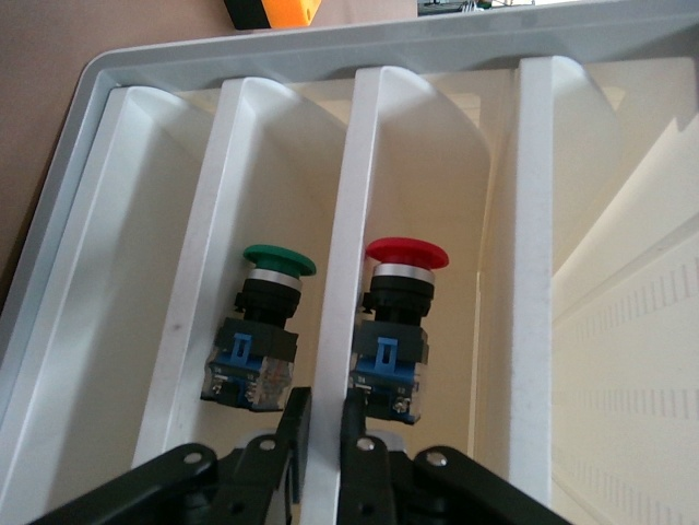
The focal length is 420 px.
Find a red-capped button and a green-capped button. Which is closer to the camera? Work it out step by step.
Red-capped button: pixel (397, 251), depth: about 18.6 cm
Green-capped button: pixel (280, 259), depth: about 20.6 cm
Depths: 18.6 < 20.6
Closer: red-capped button
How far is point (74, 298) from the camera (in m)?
0.194
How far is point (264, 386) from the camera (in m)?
0.192
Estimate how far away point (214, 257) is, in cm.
18.2
